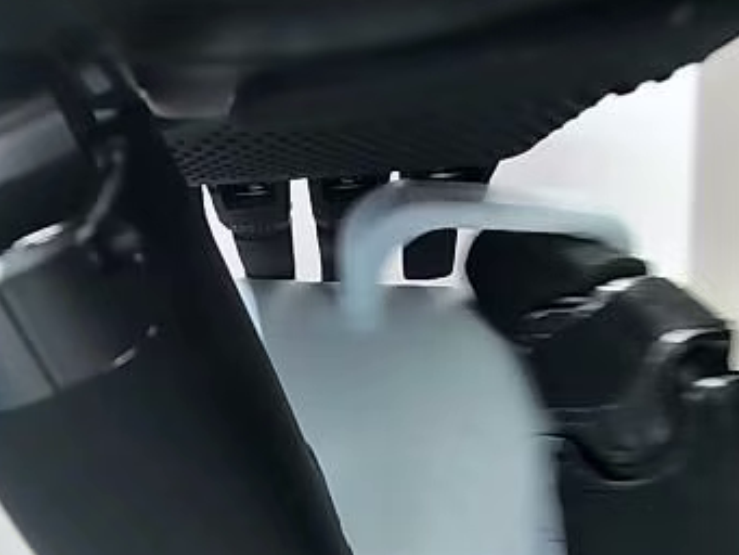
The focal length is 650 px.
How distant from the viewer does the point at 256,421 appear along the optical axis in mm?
65

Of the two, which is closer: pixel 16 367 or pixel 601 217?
pixel 16 367

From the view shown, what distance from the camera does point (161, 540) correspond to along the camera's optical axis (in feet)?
0.20

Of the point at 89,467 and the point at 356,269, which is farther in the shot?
the point at 356,269

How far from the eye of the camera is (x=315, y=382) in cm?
11.9

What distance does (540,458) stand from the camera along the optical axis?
4.54 inches

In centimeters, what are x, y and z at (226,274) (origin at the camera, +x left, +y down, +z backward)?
(1.4, 0.0, -6.5)

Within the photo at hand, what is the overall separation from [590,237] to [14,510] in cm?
9.7

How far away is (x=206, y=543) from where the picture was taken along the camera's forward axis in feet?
0.21

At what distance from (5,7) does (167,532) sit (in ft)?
0.15

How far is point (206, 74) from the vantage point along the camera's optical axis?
2.09 inches

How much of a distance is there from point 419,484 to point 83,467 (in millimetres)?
76

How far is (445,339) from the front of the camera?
4.75 inches

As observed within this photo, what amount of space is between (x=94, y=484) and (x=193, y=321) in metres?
0.02

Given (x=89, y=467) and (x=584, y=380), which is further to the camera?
(x=584, y=380)

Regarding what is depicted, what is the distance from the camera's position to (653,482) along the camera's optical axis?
0.332ft

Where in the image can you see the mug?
(434,428)

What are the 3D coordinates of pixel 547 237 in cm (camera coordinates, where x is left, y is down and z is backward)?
(-2.9, -0.6, -11.7)
